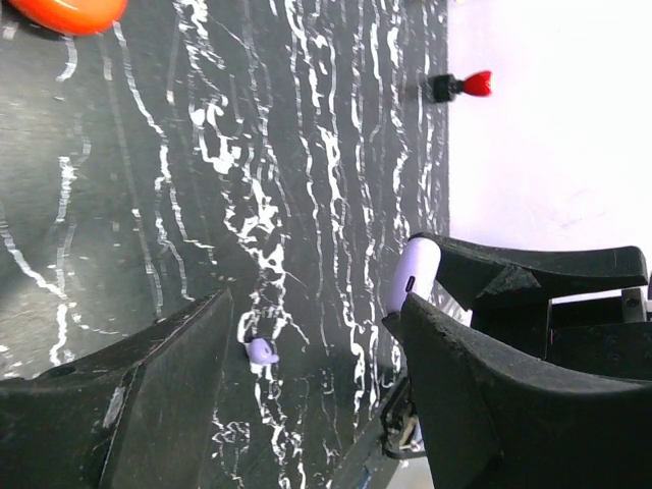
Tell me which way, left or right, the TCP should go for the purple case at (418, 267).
right
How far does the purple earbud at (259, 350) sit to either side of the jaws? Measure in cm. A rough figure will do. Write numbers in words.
four centimetres left
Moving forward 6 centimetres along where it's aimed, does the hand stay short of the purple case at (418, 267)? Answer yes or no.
no
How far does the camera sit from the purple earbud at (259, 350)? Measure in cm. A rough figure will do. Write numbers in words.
twenty-seven centimetres
